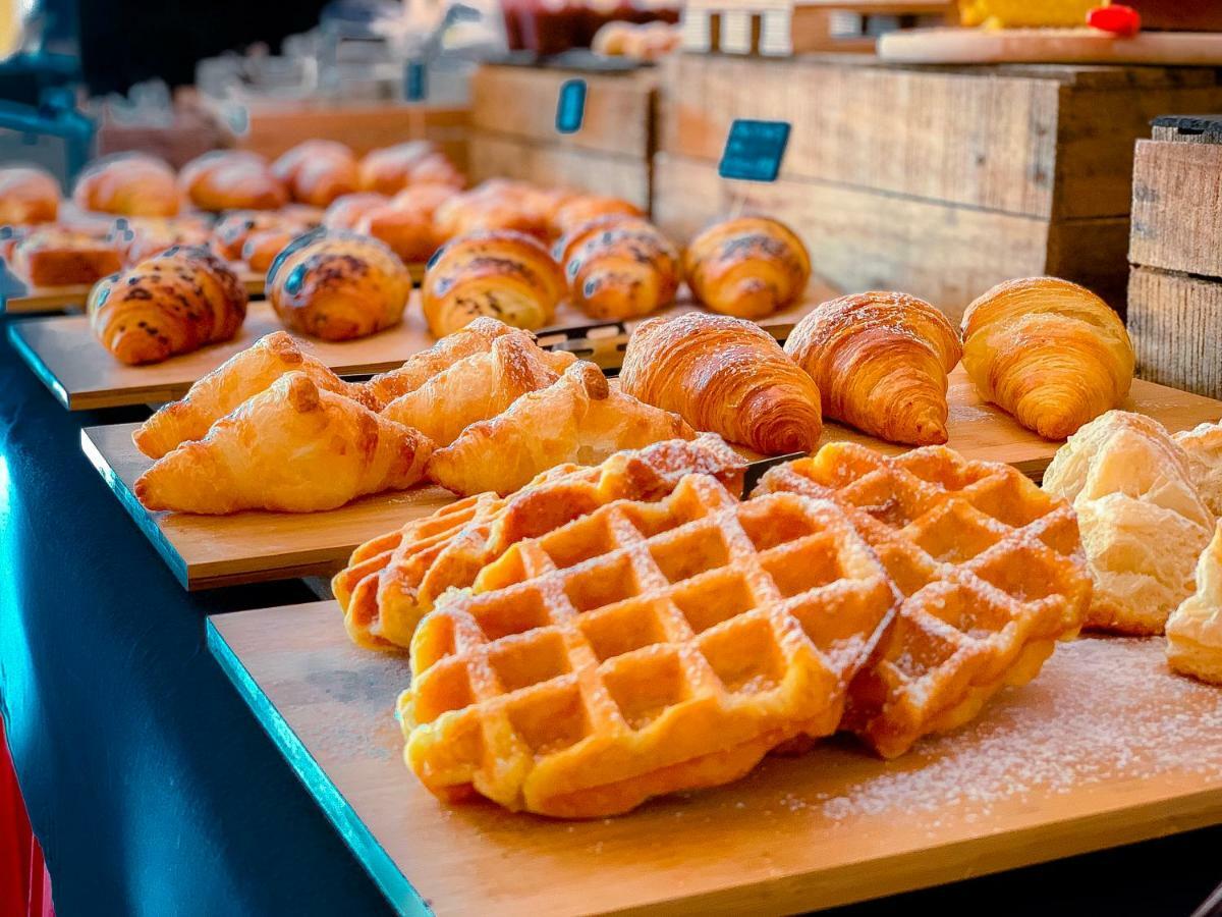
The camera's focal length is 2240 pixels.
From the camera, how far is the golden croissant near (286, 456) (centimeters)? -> Looking through the camera, the golden croissant near (286, 456) is about 86.5 cm away.
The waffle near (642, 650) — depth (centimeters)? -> The waffle near (642, 650) sits 69.7 cm from the camera.
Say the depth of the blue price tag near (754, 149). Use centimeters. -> The distance from the camera to the blue price tag near (754, 149) is 129.5 cm.
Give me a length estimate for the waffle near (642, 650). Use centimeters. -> The length of the waffle near (642, 650) is about 15.5 cm.
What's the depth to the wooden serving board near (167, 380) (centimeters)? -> The wooden serving board near (167, 380) has a depth from the camera of 106.9 cm.
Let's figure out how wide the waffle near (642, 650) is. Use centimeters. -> The waffle near (642, 650) has a width of 9.0 cm.
